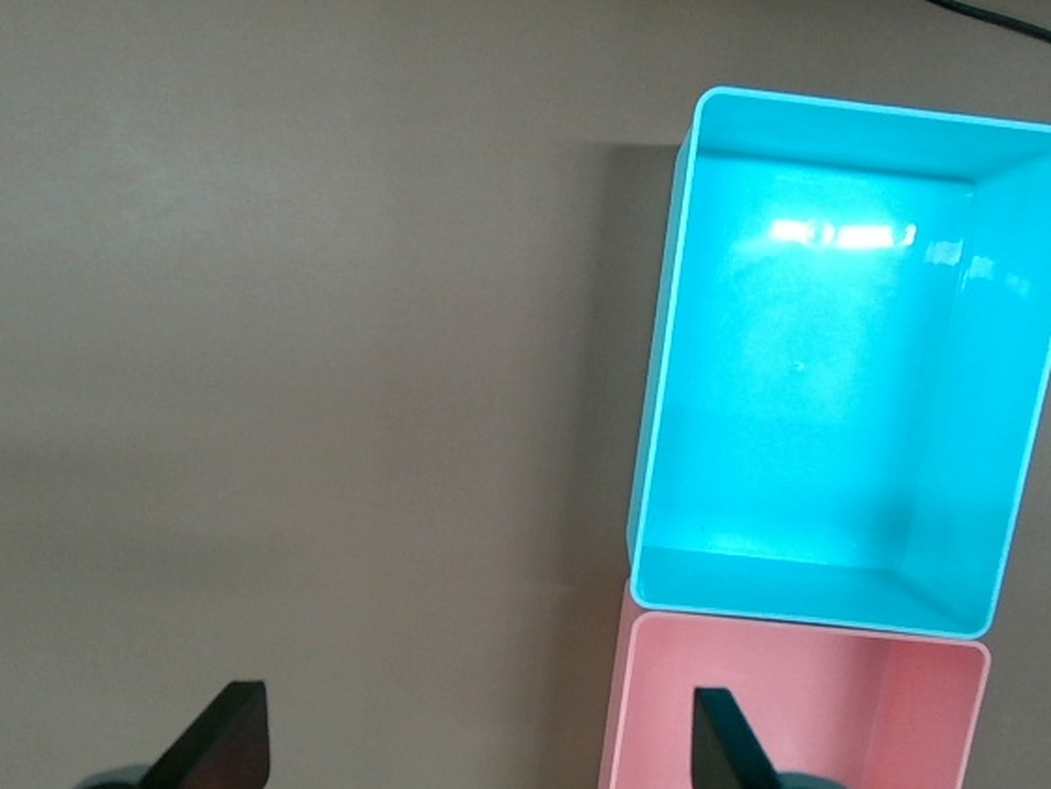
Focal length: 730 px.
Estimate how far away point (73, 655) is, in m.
0.58
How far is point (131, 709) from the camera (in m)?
0.59
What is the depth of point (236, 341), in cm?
53.9
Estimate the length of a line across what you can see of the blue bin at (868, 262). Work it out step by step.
Physical size ~ 32.3 cm
Edges: (825, 623), (894, 110)
Size in pixels = sqrt((894 - 825)**2 + (623 - 110)**2) = 518 px
